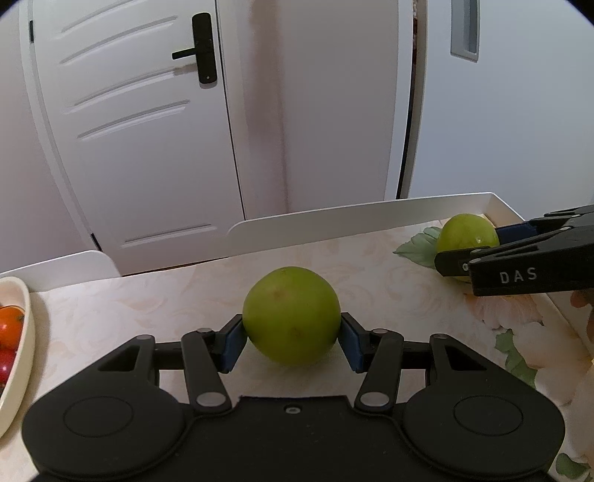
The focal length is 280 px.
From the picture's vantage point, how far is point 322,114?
489mm

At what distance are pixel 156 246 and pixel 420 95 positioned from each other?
4.196ft

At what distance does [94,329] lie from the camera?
179mm

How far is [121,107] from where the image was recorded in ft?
2.552

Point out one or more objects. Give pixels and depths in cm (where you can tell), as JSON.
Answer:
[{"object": "green round fruit", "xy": [291, 315], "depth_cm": 12.0}, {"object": "cream bowl", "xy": [26, 333]}]

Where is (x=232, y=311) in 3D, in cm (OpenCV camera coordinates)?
(-4.4, 3.9, 19.5)

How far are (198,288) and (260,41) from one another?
94.6 cm

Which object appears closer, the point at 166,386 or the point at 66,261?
the point at 166,386

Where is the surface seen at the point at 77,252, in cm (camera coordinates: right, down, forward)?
(-102.6, -2.4, 102.5)

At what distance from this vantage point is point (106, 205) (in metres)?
1.016

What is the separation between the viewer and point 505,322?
0.168m

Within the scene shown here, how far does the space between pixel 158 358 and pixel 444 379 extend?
0.097 m

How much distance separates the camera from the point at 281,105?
2.888ft

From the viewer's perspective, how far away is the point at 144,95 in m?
0.777

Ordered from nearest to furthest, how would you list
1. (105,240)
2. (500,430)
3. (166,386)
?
1. (500,430)
2. (166,386)
3. (105,240)

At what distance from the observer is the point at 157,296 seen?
0.205 metres

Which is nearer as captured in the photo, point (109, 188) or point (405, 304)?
point (405, 304)

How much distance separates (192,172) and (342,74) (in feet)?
2.777
